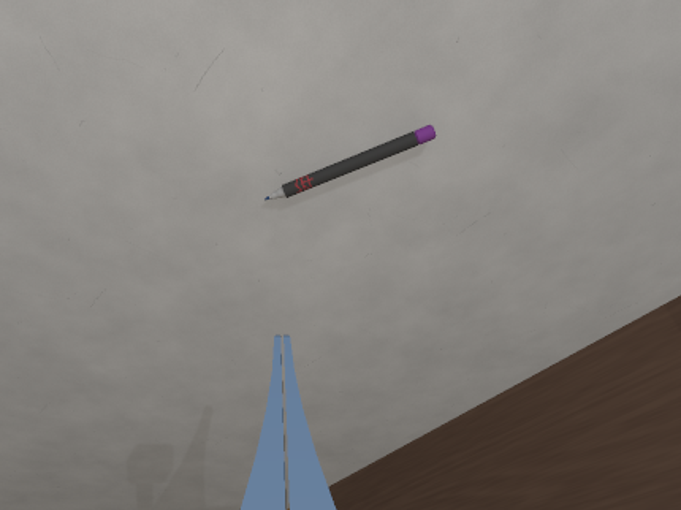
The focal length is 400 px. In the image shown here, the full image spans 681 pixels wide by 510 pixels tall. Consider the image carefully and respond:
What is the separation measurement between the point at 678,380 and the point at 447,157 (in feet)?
1.529

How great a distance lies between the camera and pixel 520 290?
0.333 metres

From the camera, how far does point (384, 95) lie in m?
0.203

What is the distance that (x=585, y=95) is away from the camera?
0.729 feet

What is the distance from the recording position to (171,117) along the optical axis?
19.0cm

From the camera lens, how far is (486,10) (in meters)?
0.183

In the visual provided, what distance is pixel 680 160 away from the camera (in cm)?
26.4

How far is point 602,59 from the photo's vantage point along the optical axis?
8.25 inches

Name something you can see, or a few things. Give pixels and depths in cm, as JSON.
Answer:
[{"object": "pen", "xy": [355, 162], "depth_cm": 21.8}]

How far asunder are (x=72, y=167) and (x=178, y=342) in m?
0.171

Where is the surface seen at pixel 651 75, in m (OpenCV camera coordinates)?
(0.154, -0.092, 0.220)

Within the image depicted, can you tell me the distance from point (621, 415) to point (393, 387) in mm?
317

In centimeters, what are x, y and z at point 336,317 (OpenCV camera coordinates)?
(-0.7, 5.0, 32.5)

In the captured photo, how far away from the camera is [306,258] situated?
0.274 metres
